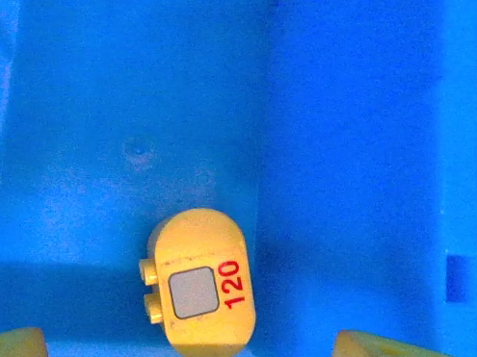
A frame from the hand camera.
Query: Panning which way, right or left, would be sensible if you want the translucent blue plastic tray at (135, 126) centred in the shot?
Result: left
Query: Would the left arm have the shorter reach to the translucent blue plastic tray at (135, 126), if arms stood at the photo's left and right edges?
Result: yes
